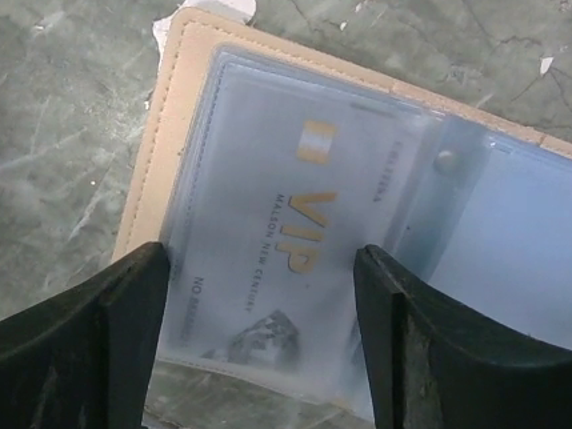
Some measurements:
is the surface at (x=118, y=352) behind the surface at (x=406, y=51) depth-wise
no

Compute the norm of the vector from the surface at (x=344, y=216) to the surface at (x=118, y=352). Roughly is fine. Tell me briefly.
About 73 mm.

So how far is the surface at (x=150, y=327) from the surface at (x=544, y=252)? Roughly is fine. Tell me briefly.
About 114 mm apart.

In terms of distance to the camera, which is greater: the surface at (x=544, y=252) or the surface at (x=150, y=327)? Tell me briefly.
The surface at (x=544, y=252) is more distant.

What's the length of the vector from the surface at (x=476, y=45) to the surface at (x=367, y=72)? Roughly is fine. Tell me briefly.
Roughly 29 mm.

